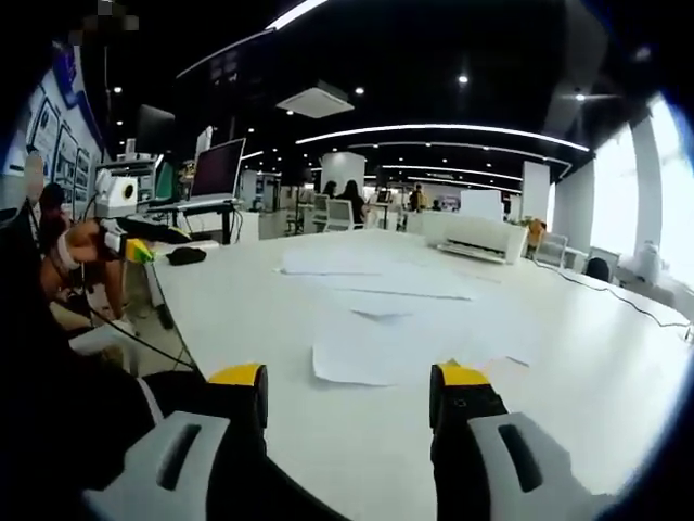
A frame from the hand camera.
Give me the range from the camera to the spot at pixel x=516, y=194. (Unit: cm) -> 472.7 centimetres
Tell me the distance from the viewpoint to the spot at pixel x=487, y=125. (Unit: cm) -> 295.0 centimetres
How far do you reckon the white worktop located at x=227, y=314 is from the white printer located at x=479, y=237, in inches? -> 33.2 inches
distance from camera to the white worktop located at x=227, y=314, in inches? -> 10.6 inches
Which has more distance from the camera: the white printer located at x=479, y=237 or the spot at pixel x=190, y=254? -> the white printer located at x=479, y=237
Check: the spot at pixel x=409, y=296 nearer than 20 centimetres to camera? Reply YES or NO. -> NO
